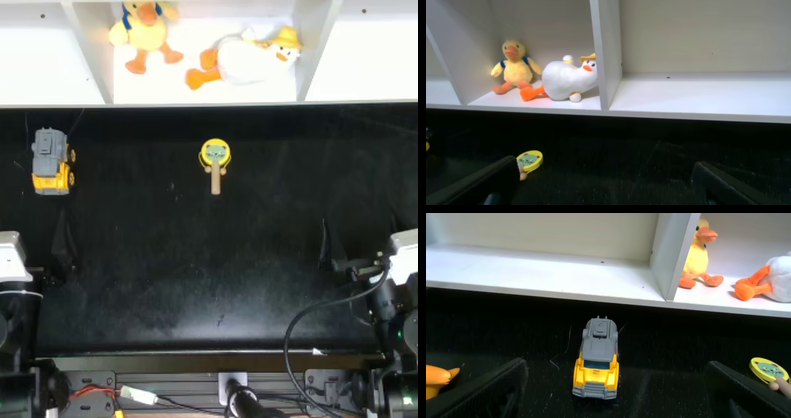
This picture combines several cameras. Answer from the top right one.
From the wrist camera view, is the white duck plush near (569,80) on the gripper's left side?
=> Yes
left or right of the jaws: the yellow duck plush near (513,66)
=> Left
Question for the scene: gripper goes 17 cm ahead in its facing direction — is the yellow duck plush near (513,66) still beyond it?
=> Yes
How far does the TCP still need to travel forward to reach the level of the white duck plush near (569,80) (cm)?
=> Approx. 23.7 cm
